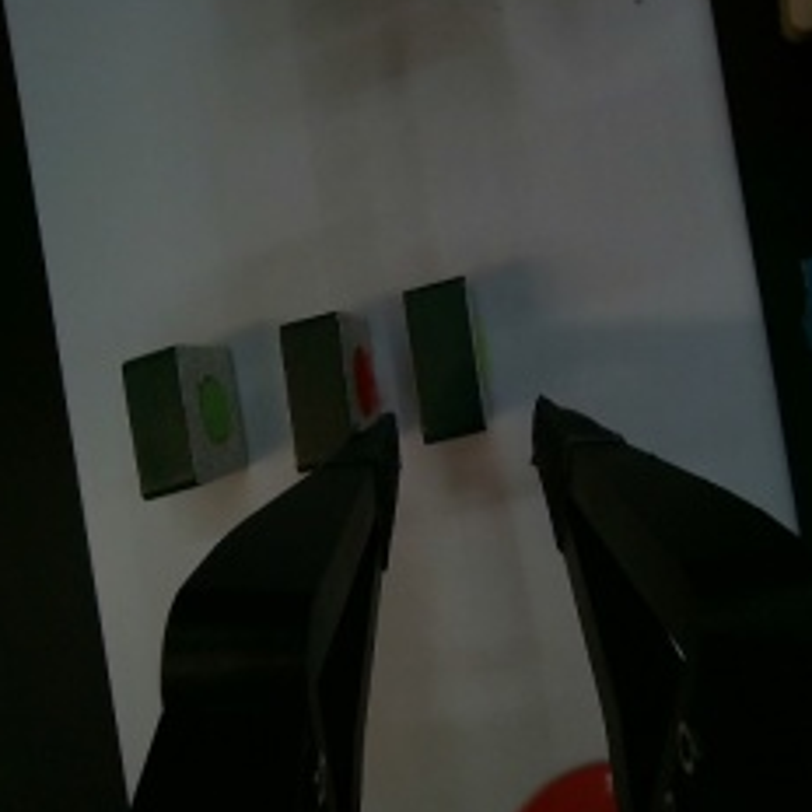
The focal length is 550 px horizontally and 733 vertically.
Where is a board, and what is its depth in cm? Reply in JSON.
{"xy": [341, 134], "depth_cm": 20.9}
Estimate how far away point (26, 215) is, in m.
0.229
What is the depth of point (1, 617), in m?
0.233
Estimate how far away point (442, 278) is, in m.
0.205
